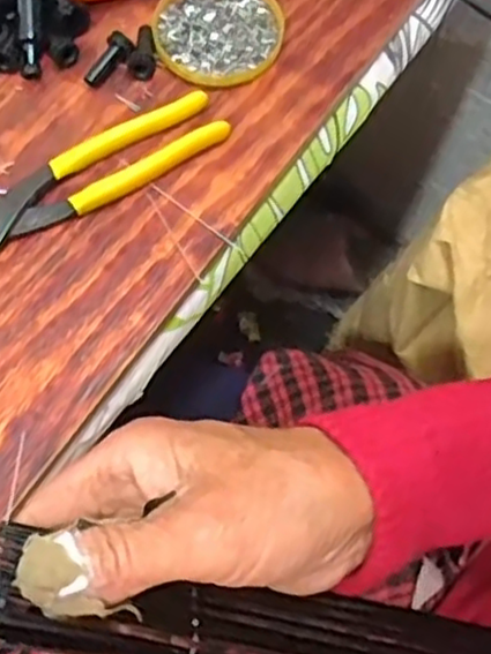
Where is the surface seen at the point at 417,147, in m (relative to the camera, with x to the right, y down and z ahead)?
(0.234, -0.248, 1.076)

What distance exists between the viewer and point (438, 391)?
0.304 m

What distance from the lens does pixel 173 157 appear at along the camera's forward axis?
0.464 metres

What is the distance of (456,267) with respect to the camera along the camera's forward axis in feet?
2.301

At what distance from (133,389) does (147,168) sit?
13.2 cm

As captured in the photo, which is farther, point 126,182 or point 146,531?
point 126,182

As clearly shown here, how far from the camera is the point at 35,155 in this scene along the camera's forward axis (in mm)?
467

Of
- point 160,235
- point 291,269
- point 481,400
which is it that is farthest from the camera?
point 291,269

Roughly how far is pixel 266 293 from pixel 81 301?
0.825 meters

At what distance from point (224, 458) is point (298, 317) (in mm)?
1013

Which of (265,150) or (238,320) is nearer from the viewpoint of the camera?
(265,150)

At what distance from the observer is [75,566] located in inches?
9.89

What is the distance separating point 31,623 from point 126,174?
27.5 centimetres

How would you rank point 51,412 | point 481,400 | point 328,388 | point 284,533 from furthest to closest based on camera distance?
1. point 328,388
2. point 51,412
3. point 481,400
4. point 284,533

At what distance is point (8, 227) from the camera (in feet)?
1.425

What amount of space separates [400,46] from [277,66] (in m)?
0.096

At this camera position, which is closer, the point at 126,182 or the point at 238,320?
the point at 126,182

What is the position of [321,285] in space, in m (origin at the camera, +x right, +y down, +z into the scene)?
(0.119, -0.067, 1.244)

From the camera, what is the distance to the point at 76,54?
0.489m

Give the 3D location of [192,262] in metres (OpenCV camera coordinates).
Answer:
(-0.030, -0.037, 0.443)

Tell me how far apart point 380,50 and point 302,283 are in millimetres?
742

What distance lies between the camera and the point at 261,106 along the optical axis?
0.486 meters

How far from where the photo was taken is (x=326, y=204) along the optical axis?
1.281m
